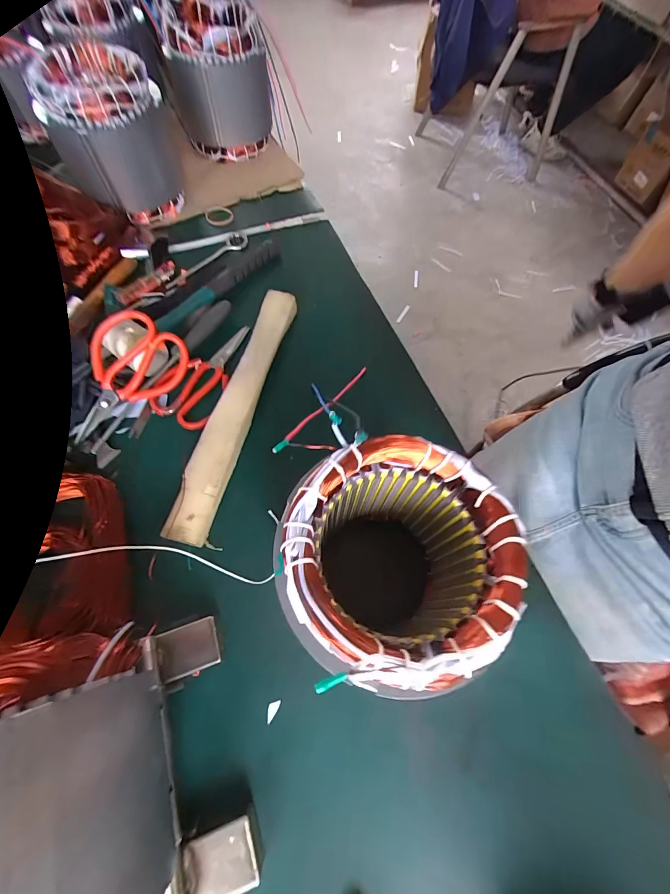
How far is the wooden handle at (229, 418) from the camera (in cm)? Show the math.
Opposite edges: (279, 291), (180, 544)
Actual size ≈ 31.9 cm
Size in pixels = √((279 - 180)² + (544 - 291)²) = 272 px
Focal length ≈ 360 px
Distance from the camera = focal length × actual size / size in pixels = 360 × 31.9 / 272 = 42.2 cm
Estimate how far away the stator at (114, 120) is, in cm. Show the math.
Opposite edges: (58, 42), (158, 218)
Actual size ≈ 28.6 cm
Size in pixels = √((158 - 58)² + (218 - 42)²) = 202 px
Distance from the camera = focal length × actual size / size in pixels = 360 × 28.6 / 202 = 51.0 cm
